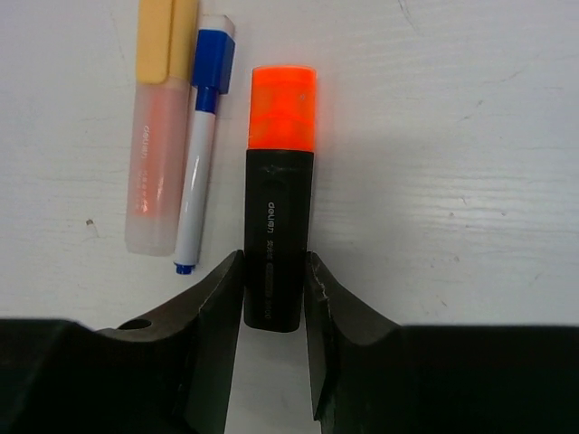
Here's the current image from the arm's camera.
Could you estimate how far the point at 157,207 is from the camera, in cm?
around 15.3 centimeters

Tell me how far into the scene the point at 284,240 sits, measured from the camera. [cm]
around 13.6 centimeters

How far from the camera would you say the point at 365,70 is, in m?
around 0.142 meters

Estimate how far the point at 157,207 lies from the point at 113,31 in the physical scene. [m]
around 0.088 meters

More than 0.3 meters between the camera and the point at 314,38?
no

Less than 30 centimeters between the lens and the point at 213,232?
yes

